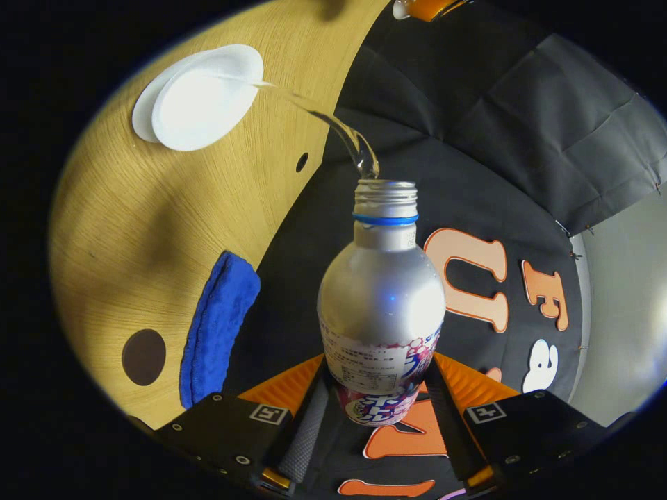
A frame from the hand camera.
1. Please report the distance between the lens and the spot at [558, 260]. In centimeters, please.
60.2 cm
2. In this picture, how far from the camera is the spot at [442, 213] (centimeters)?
58.2 cm
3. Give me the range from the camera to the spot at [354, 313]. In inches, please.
3.3 in
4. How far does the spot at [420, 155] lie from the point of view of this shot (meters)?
0.663 m
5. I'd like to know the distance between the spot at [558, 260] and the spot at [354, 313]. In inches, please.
43.1 in
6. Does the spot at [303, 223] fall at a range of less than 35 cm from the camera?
no
